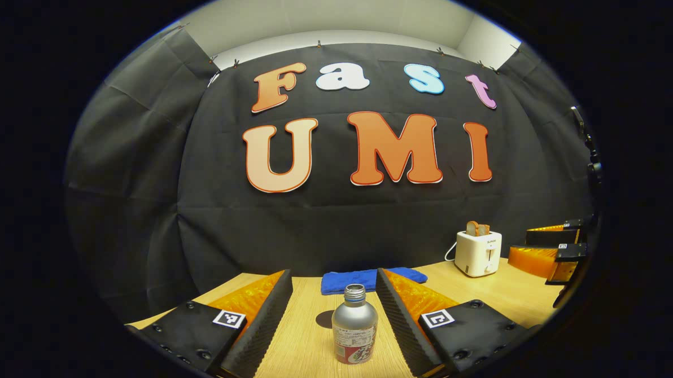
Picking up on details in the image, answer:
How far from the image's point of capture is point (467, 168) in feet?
1.965

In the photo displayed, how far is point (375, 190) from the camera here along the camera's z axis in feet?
1.907

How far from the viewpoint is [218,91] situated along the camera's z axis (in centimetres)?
56.7

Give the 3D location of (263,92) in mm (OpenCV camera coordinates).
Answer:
(-278, -435, 572)

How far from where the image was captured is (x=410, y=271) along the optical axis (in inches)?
19.84

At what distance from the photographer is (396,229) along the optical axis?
58.6 centimetres

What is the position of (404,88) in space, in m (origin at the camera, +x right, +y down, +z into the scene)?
(0.278, -0.464, 0.591)

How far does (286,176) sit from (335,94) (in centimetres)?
38.7

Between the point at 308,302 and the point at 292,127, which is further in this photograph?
the point at 292,127

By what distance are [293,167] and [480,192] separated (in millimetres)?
763

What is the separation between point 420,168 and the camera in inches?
22.76

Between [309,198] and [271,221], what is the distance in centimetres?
15.9

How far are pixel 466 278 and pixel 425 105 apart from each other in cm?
72.2

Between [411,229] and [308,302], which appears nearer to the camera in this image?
[308,302]

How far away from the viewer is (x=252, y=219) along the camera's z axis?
1.884ft

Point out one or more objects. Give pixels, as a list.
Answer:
- water bottle (354, 325)

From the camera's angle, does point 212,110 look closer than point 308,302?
No

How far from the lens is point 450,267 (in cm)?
51.6
